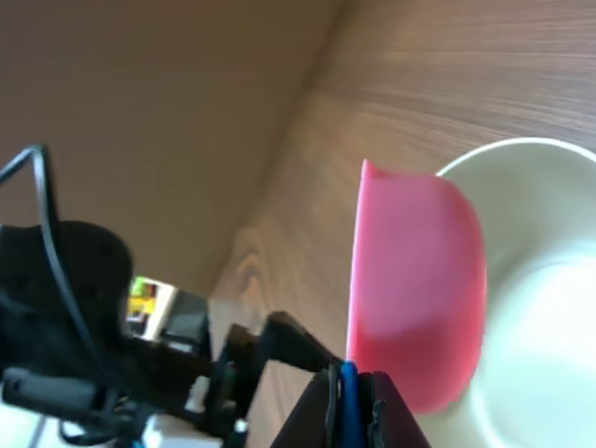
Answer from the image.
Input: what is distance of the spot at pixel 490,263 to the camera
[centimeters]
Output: Roughly 24.4 cm.
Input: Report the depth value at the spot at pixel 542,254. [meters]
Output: About 0.222 m from the camera.
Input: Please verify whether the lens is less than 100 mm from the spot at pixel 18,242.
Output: No
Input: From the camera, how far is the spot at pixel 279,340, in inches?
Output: Estimated at 10.6 in.
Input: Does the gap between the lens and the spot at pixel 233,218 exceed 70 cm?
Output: Yes
